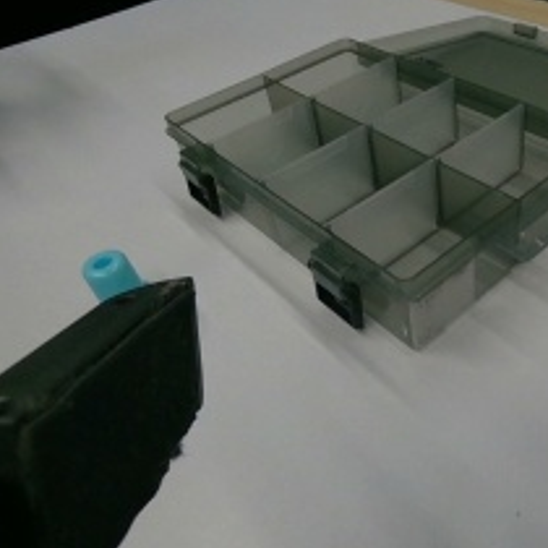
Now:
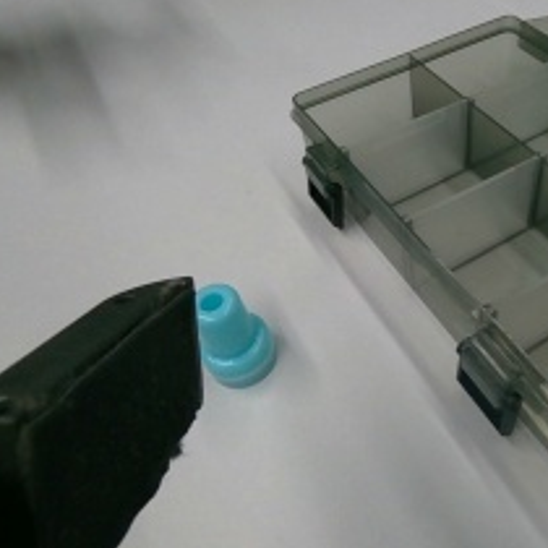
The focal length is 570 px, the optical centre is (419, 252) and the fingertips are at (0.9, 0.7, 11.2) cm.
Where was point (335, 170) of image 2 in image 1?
[206, 164]
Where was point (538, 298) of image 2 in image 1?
[372, 225]
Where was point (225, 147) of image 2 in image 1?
[115, 175]
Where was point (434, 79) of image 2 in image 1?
[286, 90]
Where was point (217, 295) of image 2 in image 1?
[107, 257]
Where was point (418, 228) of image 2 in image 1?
[271, 185]
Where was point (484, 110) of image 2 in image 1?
[323, 104]
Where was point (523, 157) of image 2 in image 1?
[356, 131]
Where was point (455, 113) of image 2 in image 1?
[301, 110]
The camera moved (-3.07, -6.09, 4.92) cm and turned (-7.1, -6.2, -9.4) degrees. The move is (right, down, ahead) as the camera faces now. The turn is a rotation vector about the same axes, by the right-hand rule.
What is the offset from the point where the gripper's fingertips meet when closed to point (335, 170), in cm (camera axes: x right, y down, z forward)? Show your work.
Match in image 1: (206, 164)
Lens distortion: small
With the camera's turn undone = (206, 164) rotated by (7.1, 6.2, 9.4) degrees = (291, 65)
Disparity in y = 65 - 170 = -105 px
Pixels from centre = 65 - 252 = -187 px
Depth = (focal length * move down - pixels from centre * move ahead) / disparity = (570 * (-6.09) - (-187) * 4.92) / (-105) = (-3471.3 - (-920.04)) / (-105) = -2551.26 / (-105) = 24.3 cm
Right of the camera = (x - centre x) * depth / focal length = (335 - 419) * 24.3 / 570 = -3.6 cm
Down from the camera = (y - centre y) * depth / focal length = (170 - 252) * 24.3 / 570 = -3.5 cm
From the fingertips = (right, down, depth) - fingertips = (-3.6, -3.5, 24.3) - (0.9, 0.7, 11.2) = (-4.5, -4.2, 13.1) cm
Between the fingers? no
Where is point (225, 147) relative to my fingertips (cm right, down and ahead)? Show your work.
Match in image 1: (115, 175)
Lens distortion: small
With the camera's turn undone = (115, 175) rotated by (7.1, 6.2, 9.4) degrees = (204, 64)
Disparity in y = 64 - 147 = -83 px
Pixels from centre = 64 - 252 = -188 px
Depth = (focal length * move down - pixels from centre * move ahead) / disparity = (570 * (-6.09) - (-188) * 4.92) / (-83) = (-3471.3 - (-924.96)) / (-83) = -2546.34 / (-83) = 30.7 cm
Right of the camera = (x - centre x) * depth / focal length = (225 - 419) * 30.7 / 570 = -10.4 cm
Down from the camera = (y - centre y) * depth / focal length = (147 - 252) * 30.7 / 570 = -5.7 cm
From the fingertips = (right, down, depth) - fingertips = (-10.4, -5.7, 30.7) - (0.9, 0.7, 11.2) = (-11.3, -6.4, 19.5) cm
Between the fingers? no
